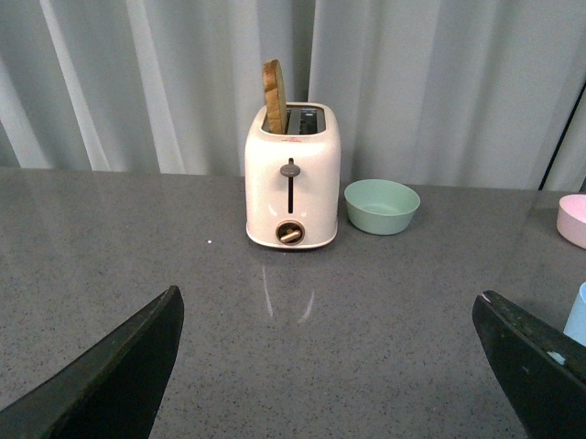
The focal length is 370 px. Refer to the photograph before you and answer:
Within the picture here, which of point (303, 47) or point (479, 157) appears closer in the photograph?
point (303, 47)

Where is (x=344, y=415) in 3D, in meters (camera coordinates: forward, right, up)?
(0.324, 0.047, -0.171)

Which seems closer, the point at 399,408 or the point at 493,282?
the point at 399,408

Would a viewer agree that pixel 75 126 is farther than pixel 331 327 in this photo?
Yes

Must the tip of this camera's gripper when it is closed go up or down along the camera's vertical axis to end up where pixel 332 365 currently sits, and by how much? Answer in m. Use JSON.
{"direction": "down", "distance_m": 0.122}

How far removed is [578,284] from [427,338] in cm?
25.1

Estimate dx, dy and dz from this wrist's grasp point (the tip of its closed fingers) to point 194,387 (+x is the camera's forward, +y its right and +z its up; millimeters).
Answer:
(244, -102, -134)

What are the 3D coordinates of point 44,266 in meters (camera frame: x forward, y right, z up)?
(0.501, -0.344, -0.058)

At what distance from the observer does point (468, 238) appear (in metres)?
0.575

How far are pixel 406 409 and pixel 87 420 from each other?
13.03 inches

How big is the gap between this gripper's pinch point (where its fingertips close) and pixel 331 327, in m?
0.327

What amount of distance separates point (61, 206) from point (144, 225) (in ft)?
0.596

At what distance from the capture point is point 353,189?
2.087 ft

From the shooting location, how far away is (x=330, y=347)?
38.8 cm

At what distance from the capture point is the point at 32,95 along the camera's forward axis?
0.700 m

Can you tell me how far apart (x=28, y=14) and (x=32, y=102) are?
0.527ft

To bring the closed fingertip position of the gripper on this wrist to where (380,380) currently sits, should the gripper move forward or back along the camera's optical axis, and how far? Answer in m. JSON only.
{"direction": "forward", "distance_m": 0.254}

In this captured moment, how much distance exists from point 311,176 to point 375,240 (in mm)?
172

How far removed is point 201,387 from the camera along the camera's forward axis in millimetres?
346

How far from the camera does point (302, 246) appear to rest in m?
0.510

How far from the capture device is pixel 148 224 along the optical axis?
0.600m

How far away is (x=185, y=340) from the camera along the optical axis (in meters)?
0.394

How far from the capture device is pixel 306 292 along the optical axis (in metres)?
0.464

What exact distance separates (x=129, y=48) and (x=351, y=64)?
15.40 inches

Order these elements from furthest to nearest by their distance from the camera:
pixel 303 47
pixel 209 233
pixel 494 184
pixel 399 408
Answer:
pixel 494 184 > pixel 303 47 > pixel 209 233 > pixel 399 408

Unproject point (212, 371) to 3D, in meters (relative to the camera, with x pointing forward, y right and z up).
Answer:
(0.361, -0.079, -0.146)

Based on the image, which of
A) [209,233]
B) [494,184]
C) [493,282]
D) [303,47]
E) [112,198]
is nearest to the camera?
[493,282]
